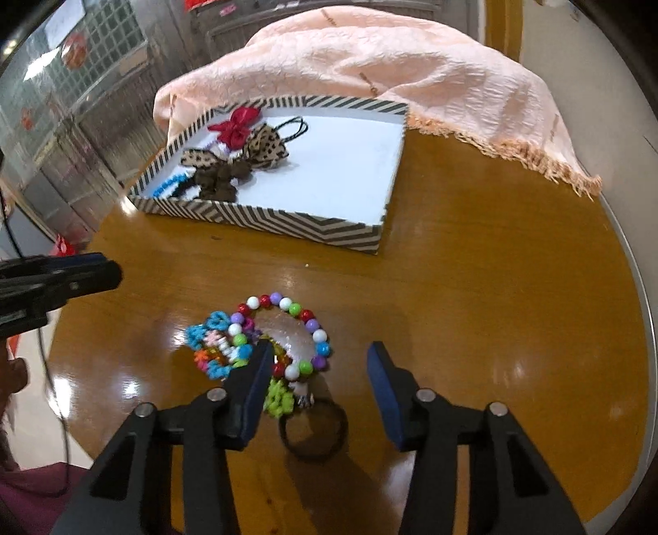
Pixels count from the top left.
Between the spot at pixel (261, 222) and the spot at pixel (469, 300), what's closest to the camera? spot at pixel (469, 300)
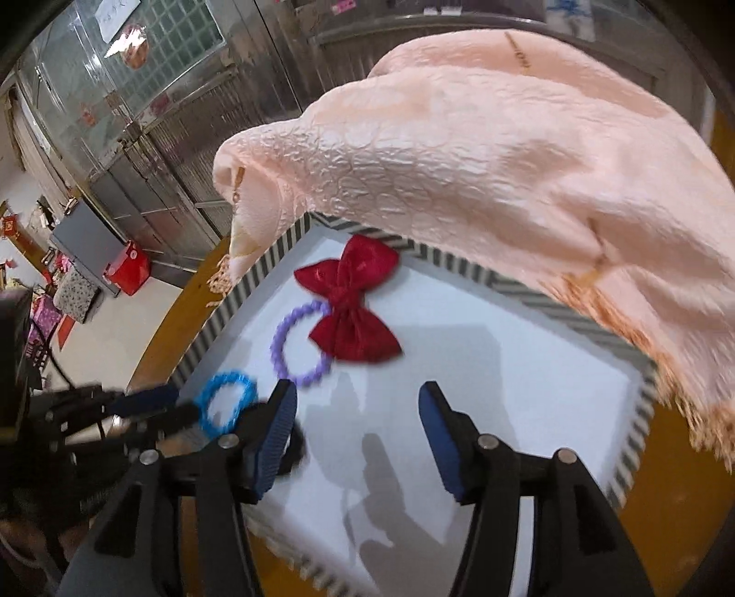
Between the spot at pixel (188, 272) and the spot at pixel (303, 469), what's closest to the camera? spot at pixel (303, 469)
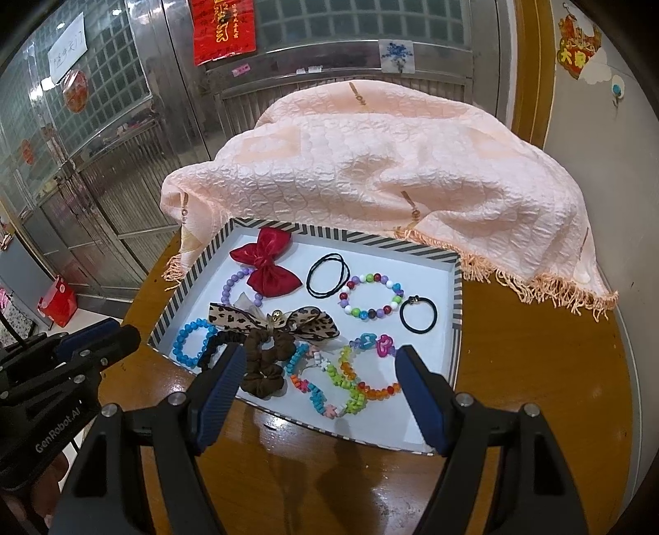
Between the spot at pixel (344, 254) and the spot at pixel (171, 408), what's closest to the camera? spot at pixel (171, 408)
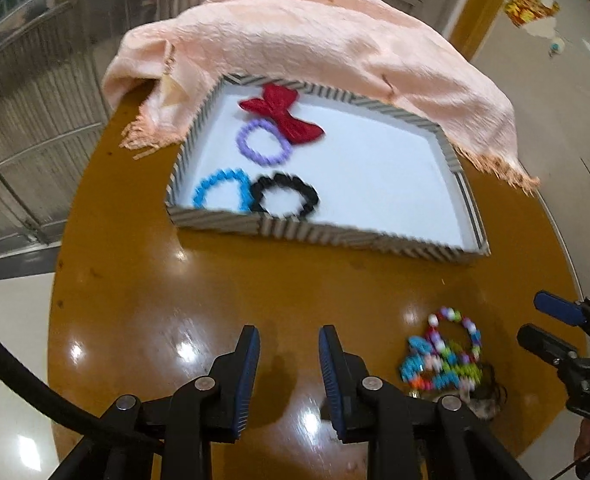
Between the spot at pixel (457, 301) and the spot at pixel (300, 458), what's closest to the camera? spot at pixel (300, 458)
